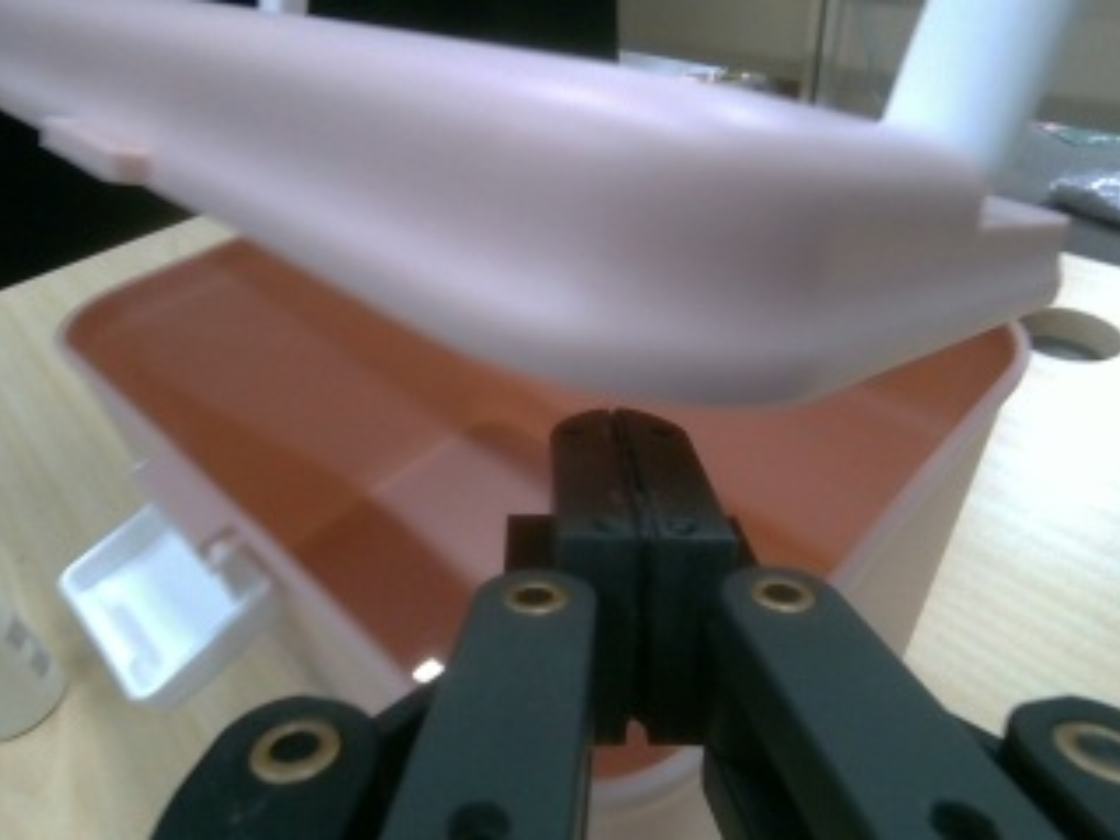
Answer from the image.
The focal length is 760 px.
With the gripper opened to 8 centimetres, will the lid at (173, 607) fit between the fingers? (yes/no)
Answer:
Yes.
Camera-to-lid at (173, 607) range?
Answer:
15.6 centimetres.
